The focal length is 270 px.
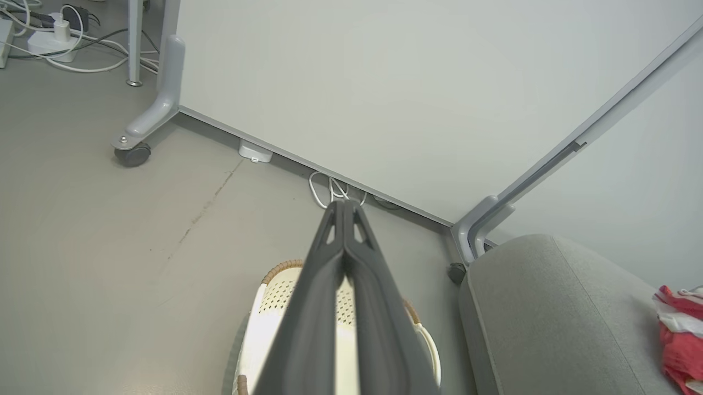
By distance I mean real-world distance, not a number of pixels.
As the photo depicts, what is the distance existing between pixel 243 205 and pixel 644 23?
3.211ft

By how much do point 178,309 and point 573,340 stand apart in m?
0.67

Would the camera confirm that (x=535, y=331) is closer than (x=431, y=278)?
Yes

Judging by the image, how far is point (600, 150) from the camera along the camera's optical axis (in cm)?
71.6

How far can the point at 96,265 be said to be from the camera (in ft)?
1.41

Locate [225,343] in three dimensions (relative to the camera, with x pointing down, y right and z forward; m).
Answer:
(0.259, -0.215, 0.445)

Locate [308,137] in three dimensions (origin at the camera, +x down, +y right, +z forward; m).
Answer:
(-0.144, -0.118, 0.724)

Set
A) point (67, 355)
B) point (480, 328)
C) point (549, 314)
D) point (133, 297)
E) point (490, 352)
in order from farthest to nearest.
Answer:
point (480, 328)
point (490, 352)
point (549, 314)
point (133, 297)
point (67, 355)

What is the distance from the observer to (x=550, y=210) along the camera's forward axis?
0.87 metres

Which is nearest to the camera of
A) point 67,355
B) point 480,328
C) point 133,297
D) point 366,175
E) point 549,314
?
point 67,355

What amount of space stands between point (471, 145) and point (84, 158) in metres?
0.91

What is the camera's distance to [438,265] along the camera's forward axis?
33.82 inches

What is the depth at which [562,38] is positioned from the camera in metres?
0.55

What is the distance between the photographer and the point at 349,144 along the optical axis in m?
0.73

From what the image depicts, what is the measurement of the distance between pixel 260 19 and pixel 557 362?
2.776ft

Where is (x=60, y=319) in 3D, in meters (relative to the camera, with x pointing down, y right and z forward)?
(0.188, -0.428, 0.362)

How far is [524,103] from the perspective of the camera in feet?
2.11

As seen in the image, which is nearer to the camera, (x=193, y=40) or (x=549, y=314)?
(x=549, y=314)

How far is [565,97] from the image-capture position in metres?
0.63

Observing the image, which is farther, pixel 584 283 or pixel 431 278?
pixel 431 278

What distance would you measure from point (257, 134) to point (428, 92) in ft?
1.49

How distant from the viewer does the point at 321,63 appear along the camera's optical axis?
0.60m

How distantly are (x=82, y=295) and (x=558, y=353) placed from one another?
777mm
